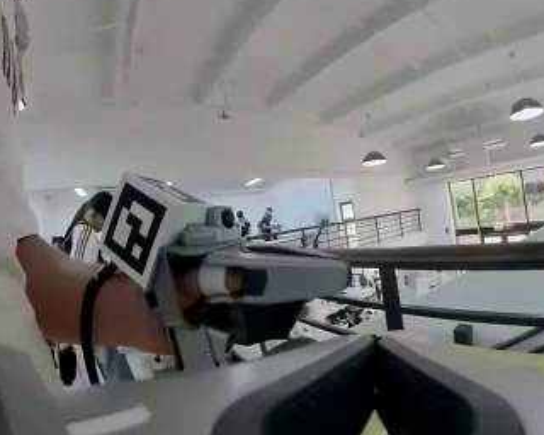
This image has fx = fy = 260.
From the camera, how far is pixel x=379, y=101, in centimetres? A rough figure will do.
Approx. 471cm

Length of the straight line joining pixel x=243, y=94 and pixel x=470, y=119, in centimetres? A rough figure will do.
Approx. 518cm

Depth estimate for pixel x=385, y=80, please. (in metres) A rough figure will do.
Approx. 4.18m

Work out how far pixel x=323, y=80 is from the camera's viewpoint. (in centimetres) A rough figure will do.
Approx. 424cm

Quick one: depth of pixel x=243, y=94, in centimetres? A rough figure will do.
Approx. 477cm

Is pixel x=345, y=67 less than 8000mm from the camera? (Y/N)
Y

